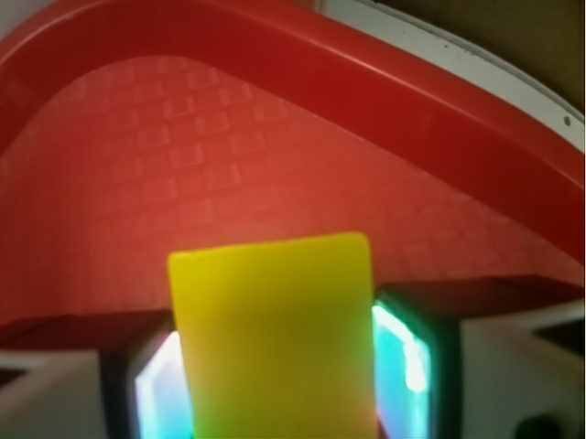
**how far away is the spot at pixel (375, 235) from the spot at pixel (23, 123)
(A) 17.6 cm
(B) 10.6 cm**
(B) 10.6 cm

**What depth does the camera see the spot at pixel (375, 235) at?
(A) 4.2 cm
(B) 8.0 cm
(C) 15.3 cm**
(B) 8.0 cm

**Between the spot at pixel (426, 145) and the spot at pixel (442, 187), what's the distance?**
1.4 cm

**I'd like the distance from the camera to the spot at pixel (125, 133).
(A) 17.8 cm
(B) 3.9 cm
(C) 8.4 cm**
(C) 8.4 cm

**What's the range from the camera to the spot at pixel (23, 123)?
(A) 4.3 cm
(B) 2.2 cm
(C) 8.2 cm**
(C) 8.2 cm

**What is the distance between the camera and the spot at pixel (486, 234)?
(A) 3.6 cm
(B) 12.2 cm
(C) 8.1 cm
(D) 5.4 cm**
(C) 8.1 cm

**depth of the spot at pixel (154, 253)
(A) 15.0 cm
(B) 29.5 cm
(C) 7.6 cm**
(C) 7.6 cm

